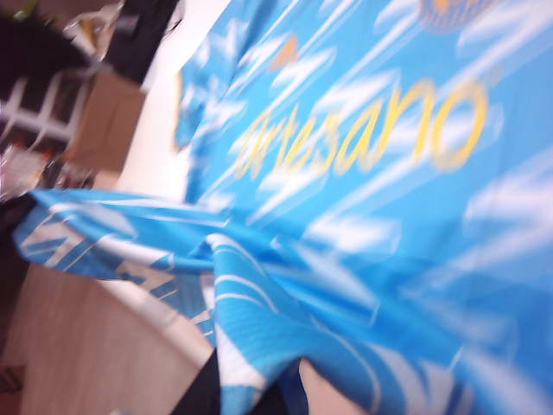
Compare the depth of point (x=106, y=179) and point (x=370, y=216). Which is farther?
point (x=106, y=179)
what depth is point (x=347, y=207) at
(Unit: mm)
about 301 millimetres
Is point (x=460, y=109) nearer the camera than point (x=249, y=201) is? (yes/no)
yes
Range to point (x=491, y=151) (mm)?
about 234 millimetres
